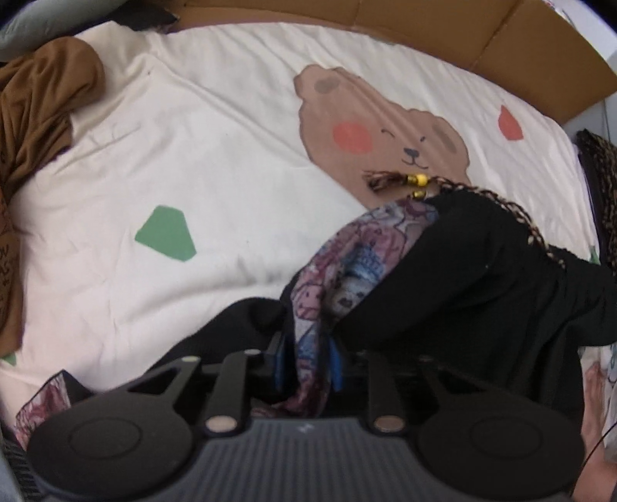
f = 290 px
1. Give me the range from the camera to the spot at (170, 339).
Measured from the camera, the spot at (170, 339) is 173 millimetres away.
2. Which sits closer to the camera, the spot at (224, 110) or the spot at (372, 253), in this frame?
Comparing the spot at (224, 110) and the spot at (372, 253), the smaller distance from the camera belongs to the spot at (372, 253).
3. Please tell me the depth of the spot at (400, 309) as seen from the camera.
The depth at the spot at (400, 309) is 136 millimetres.
